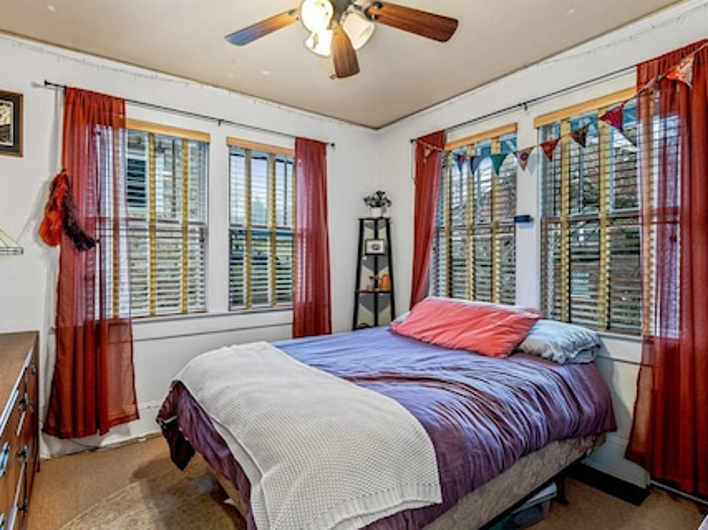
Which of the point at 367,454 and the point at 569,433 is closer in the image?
the point at 367,454

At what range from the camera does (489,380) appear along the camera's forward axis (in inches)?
78.3

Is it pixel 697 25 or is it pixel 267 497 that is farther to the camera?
pixel 697 25

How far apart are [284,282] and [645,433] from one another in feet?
8.96

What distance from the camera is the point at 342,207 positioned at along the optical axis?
4043mm

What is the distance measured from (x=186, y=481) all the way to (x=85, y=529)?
20.6 inches

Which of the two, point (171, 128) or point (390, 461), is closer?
point (390, 461)

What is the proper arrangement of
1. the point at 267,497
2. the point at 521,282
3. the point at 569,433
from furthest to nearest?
the point at 521,282 → the point at 569,433 → the point at 267,497

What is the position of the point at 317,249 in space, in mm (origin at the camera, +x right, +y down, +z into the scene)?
(-317, -137, 3735)

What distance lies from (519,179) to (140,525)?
3020mm

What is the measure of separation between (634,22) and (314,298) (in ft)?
9.46

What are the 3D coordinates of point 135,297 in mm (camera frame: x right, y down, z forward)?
(-1557, 232, 3043)

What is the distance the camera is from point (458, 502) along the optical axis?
5.03 feet

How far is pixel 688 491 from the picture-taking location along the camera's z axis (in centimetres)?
213

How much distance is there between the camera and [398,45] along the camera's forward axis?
104 inches

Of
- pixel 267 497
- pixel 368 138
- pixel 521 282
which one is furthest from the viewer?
pixel 368 138

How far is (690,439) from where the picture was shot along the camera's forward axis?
2.11m

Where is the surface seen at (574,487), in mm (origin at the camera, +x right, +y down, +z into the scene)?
(1243, 1256, 2372)

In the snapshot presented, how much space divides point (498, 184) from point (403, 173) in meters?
1.05

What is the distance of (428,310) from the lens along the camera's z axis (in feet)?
10.3

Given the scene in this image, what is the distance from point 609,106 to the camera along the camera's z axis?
8.35 ft

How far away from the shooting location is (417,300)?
12.0 ft

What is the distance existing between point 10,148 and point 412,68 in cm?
259
